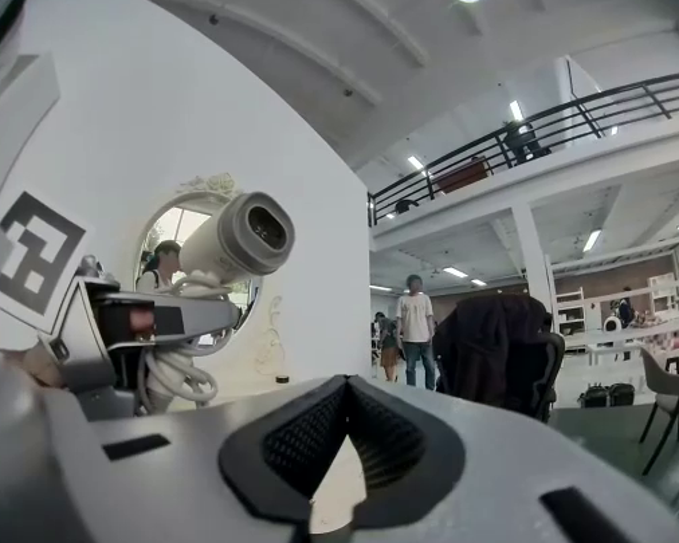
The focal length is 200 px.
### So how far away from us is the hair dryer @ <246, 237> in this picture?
~0.150 m.

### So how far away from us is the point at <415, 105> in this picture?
~3.318 m.

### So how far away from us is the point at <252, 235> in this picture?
~0.153 m.

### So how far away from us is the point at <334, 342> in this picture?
~0.957 m.

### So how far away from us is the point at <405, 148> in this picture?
~4.389 m.

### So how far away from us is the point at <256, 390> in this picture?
~0.651 m.

